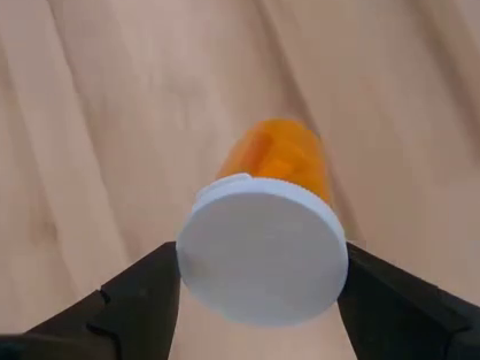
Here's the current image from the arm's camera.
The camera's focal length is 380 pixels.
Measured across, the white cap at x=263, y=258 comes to 4.3 centimeters.
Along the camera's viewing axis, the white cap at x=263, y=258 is 9.3 centimeters out.
